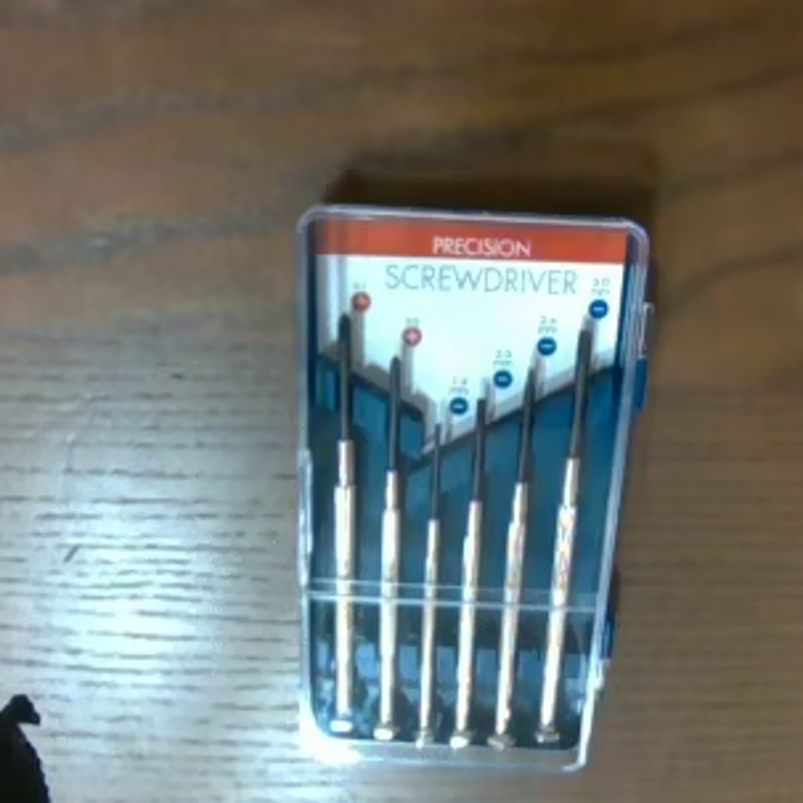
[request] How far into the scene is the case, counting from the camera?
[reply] 18.6 centimeters
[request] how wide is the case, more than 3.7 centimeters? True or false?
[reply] True
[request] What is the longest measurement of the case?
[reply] 13.3 centimeters
